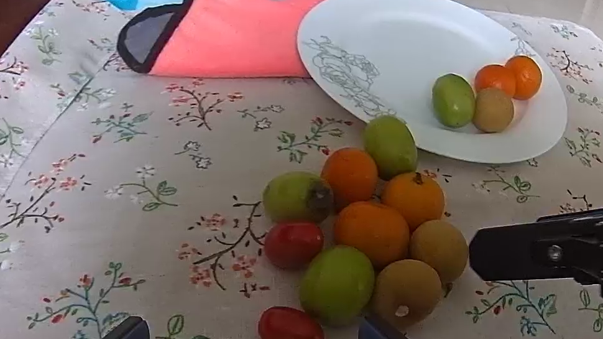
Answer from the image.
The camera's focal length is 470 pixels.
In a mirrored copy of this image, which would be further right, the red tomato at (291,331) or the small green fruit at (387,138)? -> The red tomato.
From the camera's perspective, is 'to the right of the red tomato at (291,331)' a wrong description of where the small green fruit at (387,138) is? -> No.
